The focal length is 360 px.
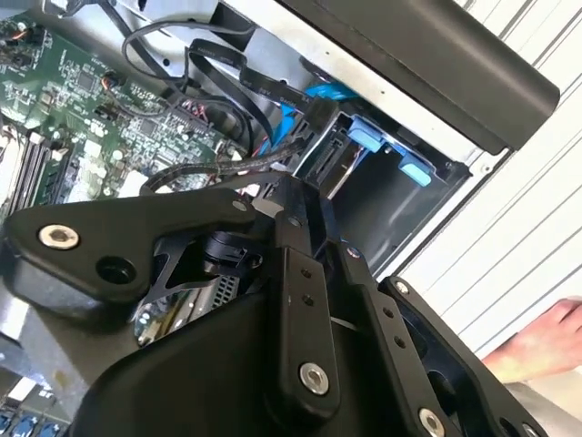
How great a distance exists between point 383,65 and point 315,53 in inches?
1.11

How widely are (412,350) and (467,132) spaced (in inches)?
4.37

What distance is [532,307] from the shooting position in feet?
1.331

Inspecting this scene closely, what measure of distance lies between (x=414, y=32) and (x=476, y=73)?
0.031m

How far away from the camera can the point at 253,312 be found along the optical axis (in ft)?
0.276

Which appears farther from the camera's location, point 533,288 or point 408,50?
point 533,288

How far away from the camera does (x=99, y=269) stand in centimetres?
6.9

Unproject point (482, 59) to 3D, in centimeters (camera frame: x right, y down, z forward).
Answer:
(7.9, -6.4, 14.5)

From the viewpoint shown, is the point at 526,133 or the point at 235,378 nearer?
the point at 235,378

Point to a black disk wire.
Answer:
[214, 167]

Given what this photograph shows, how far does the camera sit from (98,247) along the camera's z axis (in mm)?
72

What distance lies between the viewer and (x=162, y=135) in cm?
31.4

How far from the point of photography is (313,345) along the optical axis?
0.239 ft

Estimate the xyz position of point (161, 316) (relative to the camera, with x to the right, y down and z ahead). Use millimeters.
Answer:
(-141, 109, 395)

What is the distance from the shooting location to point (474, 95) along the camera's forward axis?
0.150 m

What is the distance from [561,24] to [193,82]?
0.951 feet

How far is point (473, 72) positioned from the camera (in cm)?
14.6

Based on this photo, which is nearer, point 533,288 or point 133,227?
point 133,227
